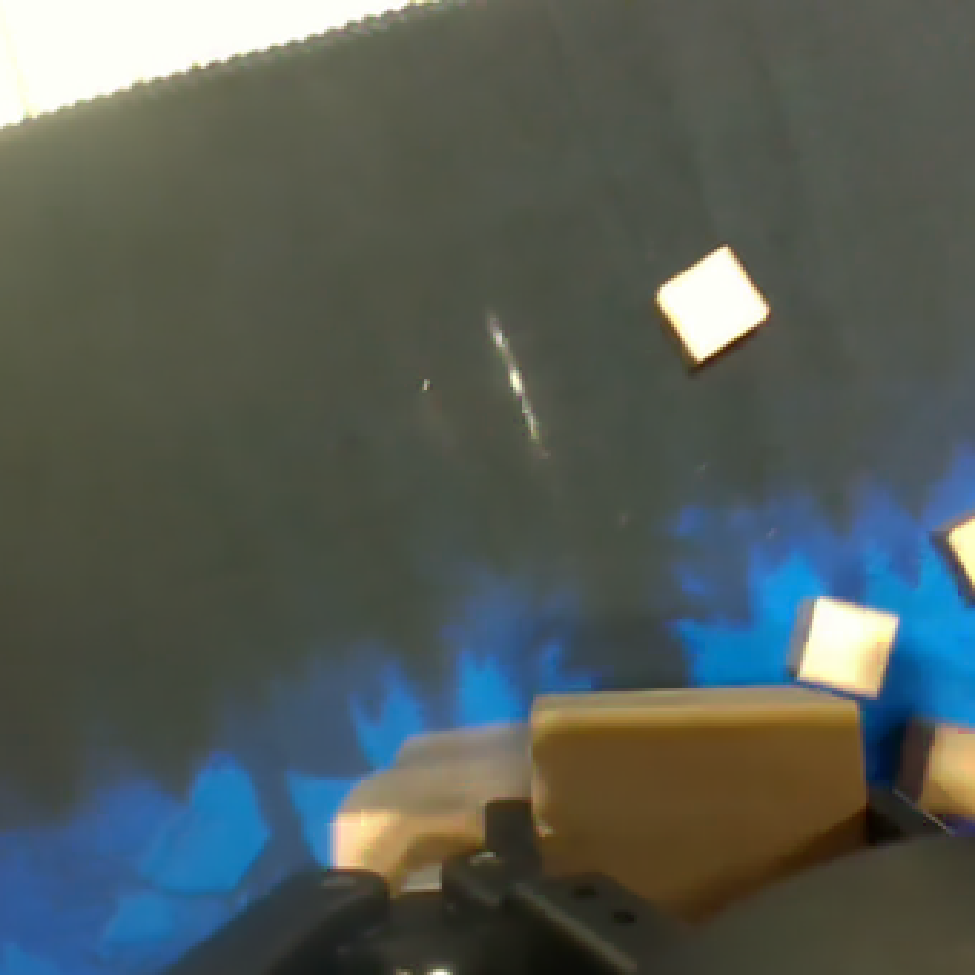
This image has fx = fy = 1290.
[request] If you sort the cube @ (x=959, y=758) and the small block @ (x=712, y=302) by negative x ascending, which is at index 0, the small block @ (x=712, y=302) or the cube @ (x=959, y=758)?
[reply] The cube
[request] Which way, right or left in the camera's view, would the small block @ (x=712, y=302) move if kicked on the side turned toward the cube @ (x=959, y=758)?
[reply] Left
